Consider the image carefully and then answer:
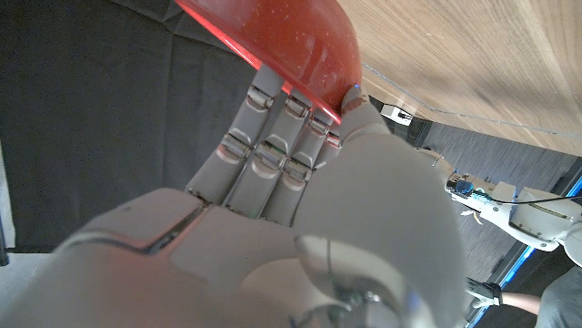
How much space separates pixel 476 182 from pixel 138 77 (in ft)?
2.966

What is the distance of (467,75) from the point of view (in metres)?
0.370

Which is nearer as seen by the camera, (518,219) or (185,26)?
(518,219)

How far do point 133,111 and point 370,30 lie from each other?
2.276 ft

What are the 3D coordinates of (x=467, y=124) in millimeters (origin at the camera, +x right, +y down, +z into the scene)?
(610, -152, 711)

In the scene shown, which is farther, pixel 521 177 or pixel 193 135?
pixel 521 177

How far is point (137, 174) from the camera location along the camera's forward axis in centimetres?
70.2

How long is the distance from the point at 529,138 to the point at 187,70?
1043 mm

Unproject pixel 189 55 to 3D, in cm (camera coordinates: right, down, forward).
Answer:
(-32.2, -32.8, 62.0)

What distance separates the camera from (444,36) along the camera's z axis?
0.289m

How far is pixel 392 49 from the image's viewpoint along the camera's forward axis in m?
0.394

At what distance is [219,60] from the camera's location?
25.65 inches

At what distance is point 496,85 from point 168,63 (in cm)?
79.9

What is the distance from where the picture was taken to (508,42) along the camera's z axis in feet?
0.818

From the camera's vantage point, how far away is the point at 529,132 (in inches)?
21.10

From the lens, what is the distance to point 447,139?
73.06 inches

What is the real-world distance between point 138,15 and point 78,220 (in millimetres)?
651

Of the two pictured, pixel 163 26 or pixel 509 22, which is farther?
pixel 163 26

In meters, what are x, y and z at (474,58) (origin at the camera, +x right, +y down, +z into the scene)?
(0.279, -0.161, 0.314)

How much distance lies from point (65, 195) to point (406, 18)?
1010 mm

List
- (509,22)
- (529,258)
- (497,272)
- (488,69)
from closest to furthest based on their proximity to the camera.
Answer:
1. (509,22)
2. (488,69)
3. (529,258)
4. (497,272)

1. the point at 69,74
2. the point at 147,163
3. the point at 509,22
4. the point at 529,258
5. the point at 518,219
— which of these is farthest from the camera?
the point at 529,258

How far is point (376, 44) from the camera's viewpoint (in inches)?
15.73
